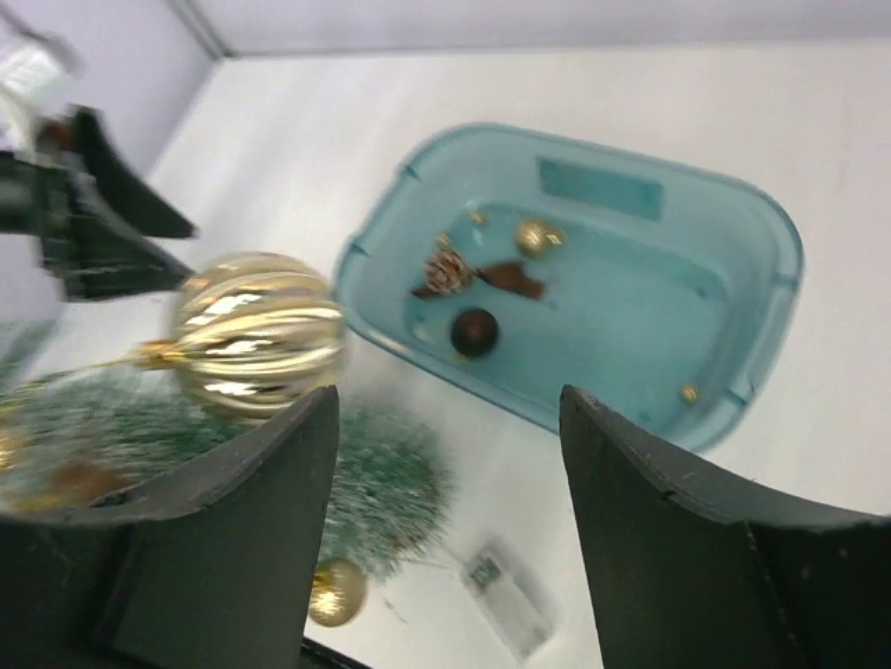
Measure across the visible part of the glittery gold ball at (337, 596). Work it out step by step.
Physical size ≈ 3.6 cm
Edges: (334, 626), (343, 560)
Size in the image = √((343 - 334)² + (626 - 560)²) = 67 px
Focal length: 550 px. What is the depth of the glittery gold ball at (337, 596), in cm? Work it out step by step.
Depth = focal length × physical size / size in the image = 550 × 3.6 / 67 = 29.6 cm
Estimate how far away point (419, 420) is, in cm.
51.5
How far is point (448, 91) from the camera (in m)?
0.695
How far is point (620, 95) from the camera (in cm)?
61.3
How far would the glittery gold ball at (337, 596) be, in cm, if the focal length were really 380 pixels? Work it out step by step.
Depth = focal length × physical size / size in the image = 380 × 3.6 / 67 = 20.4 cm
